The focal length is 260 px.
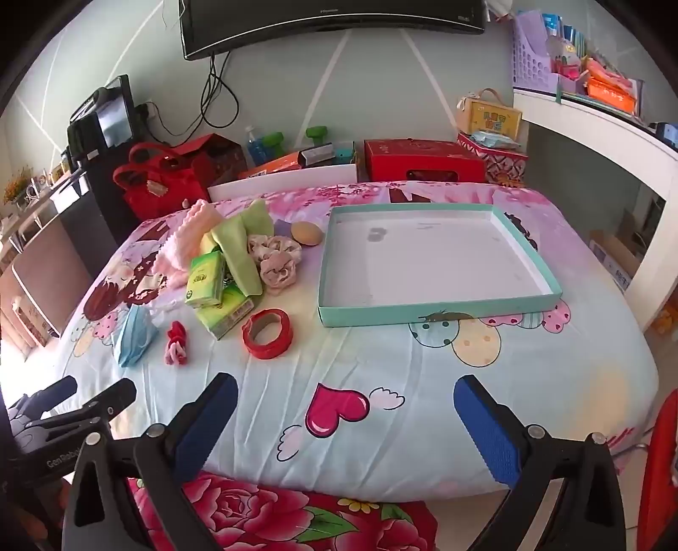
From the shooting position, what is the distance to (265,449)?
0.186m

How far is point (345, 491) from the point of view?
0.162 m

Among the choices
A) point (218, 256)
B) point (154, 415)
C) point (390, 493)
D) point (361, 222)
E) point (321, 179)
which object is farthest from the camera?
point (321, 179)

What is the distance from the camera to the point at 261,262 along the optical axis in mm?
319

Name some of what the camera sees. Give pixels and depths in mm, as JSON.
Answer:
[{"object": "shallow teal box lid", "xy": [424, 313], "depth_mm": 255}, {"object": "beige scrunchie", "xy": [275, 258], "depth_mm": 317}]

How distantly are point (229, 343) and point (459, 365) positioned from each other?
0.797 ft

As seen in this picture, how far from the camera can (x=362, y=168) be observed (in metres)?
0.715

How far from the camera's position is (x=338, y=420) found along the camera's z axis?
0.203 meters

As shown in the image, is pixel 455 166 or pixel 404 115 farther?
pixel 404 115

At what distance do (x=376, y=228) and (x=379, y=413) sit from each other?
29.1 centimetres

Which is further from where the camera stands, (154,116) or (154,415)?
(154,116)

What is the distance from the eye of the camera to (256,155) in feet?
2.517

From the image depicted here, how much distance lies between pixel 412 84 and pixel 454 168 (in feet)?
1.192

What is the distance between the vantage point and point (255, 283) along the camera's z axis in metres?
0.302

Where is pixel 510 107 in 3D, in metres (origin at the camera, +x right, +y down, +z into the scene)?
(0.581, -0.666, 0.579)

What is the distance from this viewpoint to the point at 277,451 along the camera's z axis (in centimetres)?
18.5

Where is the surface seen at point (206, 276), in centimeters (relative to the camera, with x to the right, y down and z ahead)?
(-16.1, -2.6, 27.6)

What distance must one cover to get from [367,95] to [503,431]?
0.935 meters
